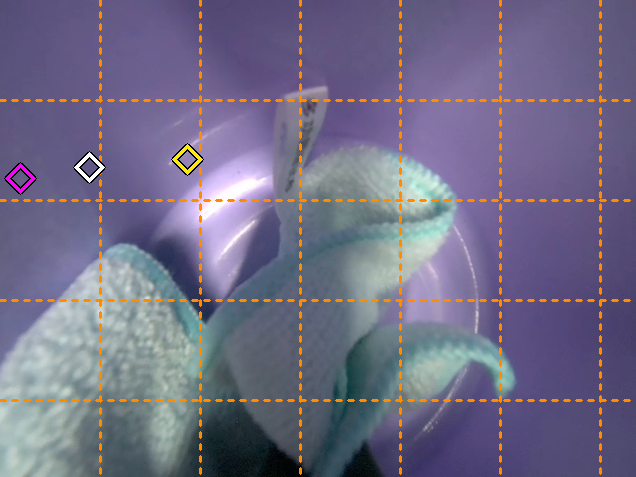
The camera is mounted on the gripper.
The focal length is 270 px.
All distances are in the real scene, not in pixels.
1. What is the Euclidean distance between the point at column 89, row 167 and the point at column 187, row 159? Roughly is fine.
~3 centimetres
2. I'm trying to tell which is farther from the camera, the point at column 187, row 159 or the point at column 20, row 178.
The point at column 187, row 159 is the farther one.
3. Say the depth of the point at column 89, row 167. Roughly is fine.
Its depth is about 7 centimetres.
